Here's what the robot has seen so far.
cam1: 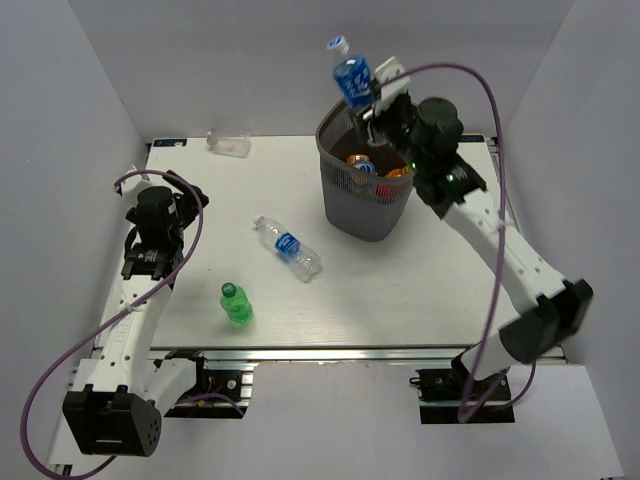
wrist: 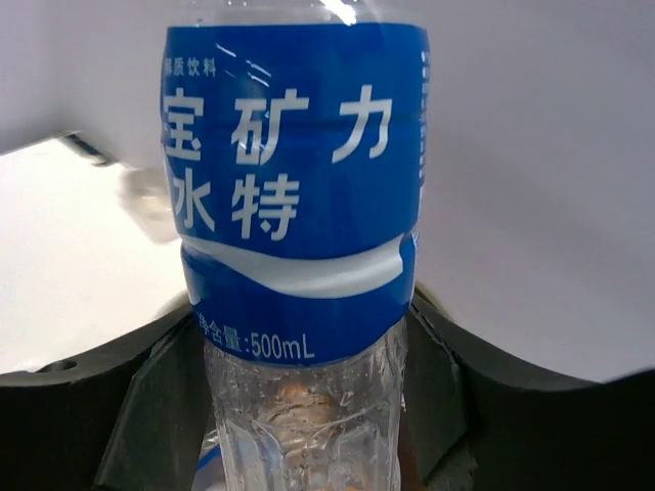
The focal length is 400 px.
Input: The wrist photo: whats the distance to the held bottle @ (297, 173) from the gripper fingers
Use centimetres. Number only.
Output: 7.7
